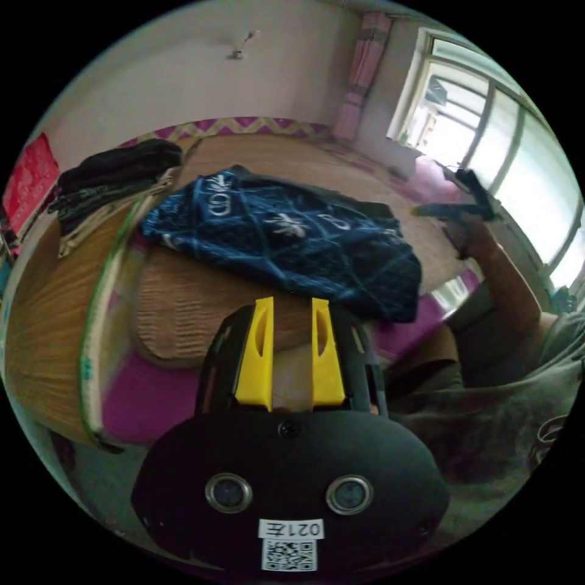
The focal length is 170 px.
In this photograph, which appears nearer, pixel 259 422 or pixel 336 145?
pixel 259 422

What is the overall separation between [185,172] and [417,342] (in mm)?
948

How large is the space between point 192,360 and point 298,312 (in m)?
0.167

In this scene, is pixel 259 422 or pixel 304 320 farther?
pixel 304 320

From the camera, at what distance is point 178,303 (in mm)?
228

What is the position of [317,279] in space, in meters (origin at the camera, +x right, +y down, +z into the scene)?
(0.033, -0.030, 0.283)

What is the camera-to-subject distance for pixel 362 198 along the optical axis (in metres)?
0.568

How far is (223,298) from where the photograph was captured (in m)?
0.251

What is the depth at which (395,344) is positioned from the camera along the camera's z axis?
0.271m

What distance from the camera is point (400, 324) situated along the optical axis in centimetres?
29.5

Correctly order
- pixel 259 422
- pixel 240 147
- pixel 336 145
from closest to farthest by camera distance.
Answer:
pixel 259 422
pixel 240 147
pixel 336 145

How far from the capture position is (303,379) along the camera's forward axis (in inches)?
8.51

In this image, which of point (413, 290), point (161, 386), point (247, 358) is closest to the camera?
point (247, 358)

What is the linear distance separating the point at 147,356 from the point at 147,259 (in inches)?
7.94

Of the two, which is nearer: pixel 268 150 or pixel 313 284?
pixel 313 284

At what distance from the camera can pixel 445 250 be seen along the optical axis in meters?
0.508

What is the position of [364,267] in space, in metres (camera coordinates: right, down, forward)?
(0.124, -0.054, 0.297)

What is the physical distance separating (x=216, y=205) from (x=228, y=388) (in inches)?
15.94

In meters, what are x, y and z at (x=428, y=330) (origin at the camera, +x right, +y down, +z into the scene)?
(0.286, 0.072, 0.303)

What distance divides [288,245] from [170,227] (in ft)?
0.853

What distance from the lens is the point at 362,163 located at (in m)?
1.062

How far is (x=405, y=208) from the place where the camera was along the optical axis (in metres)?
0.634

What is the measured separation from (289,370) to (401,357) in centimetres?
20.1
